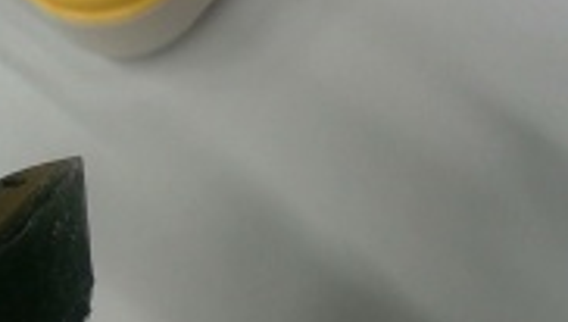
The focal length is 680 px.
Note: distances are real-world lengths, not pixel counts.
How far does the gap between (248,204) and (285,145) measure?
18 millimetres

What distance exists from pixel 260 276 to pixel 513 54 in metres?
0.09

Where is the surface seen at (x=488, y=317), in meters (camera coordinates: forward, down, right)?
(0.156, 0.036, 0.047)

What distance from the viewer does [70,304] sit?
0.09 m

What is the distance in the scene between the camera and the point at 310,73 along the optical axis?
17.8 cm

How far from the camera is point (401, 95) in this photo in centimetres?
17.4

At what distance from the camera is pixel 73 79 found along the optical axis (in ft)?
0.60

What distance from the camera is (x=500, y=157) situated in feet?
0.55

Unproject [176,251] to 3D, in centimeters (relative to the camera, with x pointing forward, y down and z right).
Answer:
(16.6, 2.2, -2.6)

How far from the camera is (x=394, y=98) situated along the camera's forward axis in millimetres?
174

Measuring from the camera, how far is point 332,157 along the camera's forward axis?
0.17 m

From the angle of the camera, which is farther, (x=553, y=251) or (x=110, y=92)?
(x=110, y=92)

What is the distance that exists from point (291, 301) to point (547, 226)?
0.06m

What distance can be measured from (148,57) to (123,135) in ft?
0.07

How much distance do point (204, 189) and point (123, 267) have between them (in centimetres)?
2.7

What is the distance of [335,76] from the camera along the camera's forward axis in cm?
17.7

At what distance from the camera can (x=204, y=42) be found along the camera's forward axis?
18.2 centimetres

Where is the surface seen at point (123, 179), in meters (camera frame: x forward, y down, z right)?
(0.173, 0.005, -0.041)

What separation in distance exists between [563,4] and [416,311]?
90 mm

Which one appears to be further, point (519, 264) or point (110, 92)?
point (110, 92)
